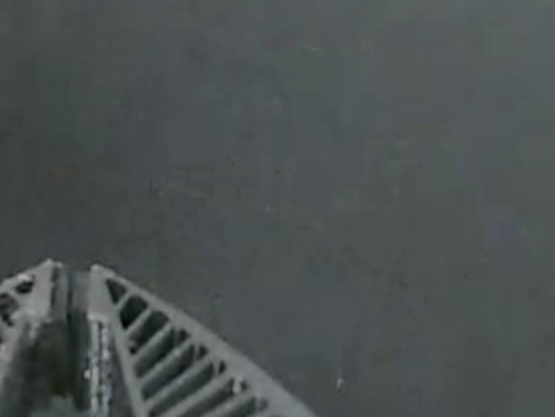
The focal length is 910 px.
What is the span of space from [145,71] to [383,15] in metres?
0.122

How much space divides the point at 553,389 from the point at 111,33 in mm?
204

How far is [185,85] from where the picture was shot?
1.162 ft

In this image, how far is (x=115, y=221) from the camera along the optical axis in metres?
0.305

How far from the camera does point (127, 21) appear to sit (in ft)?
1.206

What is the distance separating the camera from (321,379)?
0.293m

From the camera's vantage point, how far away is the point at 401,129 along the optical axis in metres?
0.373

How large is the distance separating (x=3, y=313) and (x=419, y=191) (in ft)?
0.823

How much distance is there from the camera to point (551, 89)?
16.32 inches

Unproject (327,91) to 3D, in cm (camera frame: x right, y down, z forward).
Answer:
(2.0, -4.8, 37.5)

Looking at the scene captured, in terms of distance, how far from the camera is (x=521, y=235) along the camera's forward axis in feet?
1.166

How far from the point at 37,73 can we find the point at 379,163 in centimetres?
13.5

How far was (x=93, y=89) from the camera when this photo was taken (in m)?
0.339

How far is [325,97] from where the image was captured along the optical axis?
37.2 centimetres

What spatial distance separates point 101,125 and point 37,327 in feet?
0.711

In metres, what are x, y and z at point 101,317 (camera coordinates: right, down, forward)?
(-0.023, 0.014, 0.119)

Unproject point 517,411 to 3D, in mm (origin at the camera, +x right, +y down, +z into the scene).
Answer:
(73, 63, 308)
